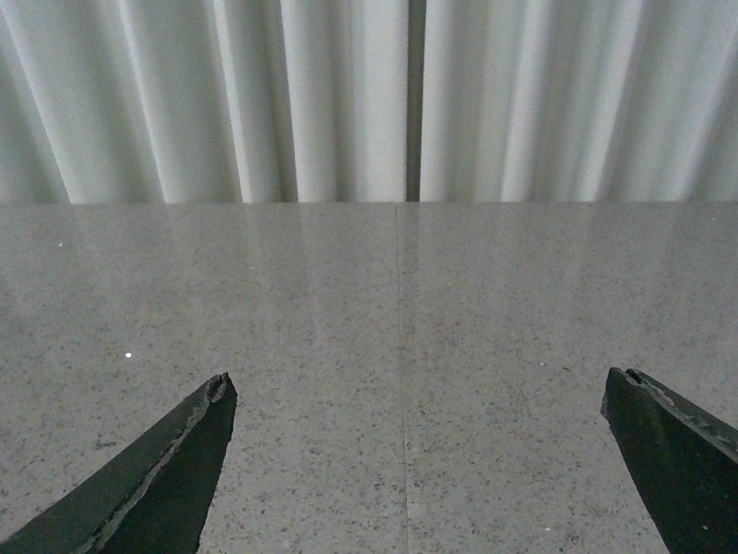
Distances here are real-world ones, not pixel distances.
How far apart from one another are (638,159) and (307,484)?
0.648 m

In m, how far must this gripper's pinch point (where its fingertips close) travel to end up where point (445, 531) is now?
0.177

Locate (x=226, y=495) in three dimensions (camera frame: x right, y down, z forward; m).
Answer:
(-0.080, 0.120, 0.256)

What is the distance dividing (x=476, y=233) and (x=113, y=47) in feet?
1.744

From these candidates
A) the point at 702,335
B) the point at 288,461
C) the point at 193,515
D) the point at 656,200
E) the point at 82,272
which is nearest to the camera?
the point at 193,515

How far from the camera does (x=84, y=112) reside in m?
0.625

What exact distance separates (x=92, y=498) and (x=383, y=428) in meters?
0.245

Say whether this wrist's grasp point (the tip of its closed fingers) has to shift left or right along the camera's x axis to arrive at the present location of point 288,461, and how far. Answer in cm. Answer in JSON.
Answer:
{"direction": "left", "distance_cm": 5.7}

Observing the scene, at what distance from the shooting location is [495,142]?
2.113 ft

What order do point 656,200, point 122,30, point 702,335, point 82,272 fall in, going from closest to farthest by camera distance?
point 702,335 < point 82,272 < point 122,30 < point 656,200

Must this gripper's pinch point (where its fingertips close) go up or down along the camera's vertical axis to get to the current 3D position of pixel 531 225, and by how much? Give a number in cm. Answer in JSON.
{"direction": "up", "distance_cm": 9.4}

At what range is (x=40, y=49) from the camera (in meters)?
0.572

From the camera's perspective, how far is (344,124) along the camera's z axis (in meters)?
0.646

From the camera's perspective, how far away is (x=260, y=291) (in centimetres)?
44.6

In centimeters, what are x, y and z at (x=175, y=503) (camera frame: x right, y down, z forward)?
(-3.2, 3.7, 7.5)

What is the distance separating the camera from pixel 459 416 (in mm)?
305

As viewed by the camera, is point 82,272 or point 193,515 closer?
point 193,515

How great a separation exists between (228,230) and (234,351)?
0.249m

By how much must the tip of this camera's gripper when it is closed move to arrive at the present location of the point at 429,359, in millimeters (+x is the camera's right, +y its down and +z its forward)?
(38, 37, 255)

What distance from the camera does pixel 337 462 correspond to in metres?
0.275

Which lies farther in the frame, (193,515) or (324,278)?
(324,278)

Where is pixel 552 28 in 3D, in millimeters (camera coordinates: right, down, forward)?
(222, -308, 550)

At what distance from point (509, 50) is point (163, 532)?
64.3 centimetres

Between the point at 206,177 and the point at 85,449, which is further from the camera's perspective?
the point at 206,177

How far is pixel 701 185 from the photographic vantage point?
0.666 meters

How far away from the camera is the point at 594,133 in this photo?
625mm
